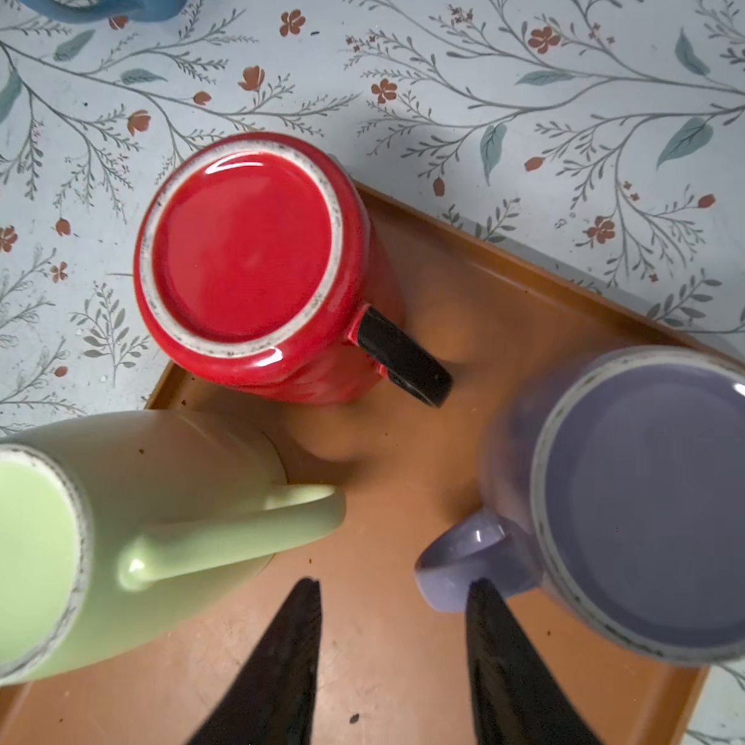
If the purple mug at pixel x=677, y=510 and the pale green mug at pixel x=0, y=560 are sorted by x with reverse=True, which ends up last, the pale green mug at pixel x=0, y=560 or the purple mug at pixel x=677, y=510?
Answer:
the pale green mug
Imagine showing someone this image flipped left-to-right; which object would they see farther right, the red mug at pixel x=246, y=258 or the purple mug at pixel x=677, y=510?
Answer:
the red mug
Which side of the red mug at pixel x=246, y=258 do I put my fingers on to slide it closer to the gripper, left or right, in the camera view?
Answer:
left
If this photo were mirrored horizontally, on which side of the gripper would the pale green mug at pixel x=0, y=560 appear, right or left?
Answer:
right
